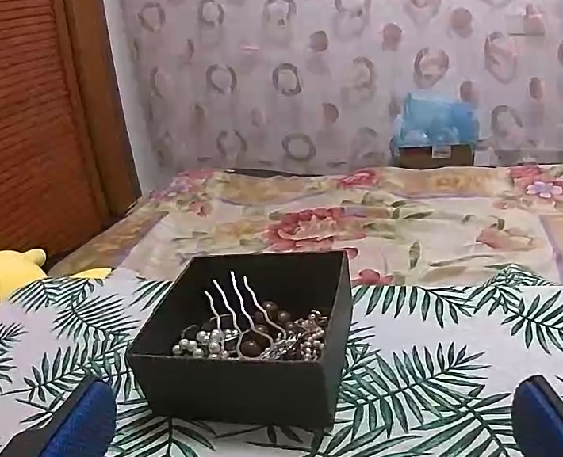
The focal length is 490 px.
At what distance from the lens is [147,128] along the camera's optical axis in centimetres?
245.8

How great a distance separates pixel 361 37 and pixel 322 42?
6.92 inches

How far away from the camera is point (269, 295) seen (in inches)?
15.51

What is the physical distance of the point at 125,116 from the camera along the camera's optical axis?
8.076 feet

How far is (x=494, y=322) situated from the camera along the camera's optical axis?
1.133 feet

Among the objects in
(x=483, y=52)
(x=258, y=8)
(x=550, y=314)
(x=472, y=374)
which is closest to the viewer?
(x=472, y=374)

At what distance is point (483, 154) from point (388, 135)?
43.7cm

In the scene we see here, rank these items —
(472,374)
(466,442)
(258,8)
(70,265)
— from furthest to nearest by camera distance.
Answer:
(258,8)
(70,265)
(472,374)
(466,442)

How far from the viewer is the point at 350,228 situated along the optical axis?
3.975ft

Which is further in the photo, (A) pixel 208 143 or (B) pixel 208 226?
(A) pixel 208 143

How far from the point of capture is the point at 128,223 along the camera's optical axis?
135.2cm

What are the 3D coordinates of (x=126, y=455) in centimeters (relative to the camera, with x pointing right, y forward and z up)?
(-10.4, 28.6, -14.8)

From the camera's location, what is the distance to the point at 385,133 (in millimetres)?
2128

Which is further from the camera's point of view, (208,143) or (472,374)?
(208,143)

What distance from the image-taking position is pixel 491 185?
1302mm

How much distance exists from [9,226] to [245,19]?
4.723 ft

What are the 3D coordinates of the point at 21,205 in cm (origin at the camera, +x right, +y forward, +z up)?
(-68.5, 115.3, 6.5)

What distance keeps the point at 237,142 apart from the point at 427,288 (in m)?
2.021

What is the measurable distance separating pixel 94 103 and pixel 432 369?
1423 mm

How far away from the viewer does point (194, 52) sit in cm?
220.1

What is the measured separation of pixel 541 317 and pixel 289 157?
2.007m

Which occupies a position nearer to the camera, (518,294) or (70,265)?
(518,294)

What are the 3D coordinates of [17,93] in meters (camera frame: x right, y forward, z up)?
(-0.704, 1.130, 0.363)
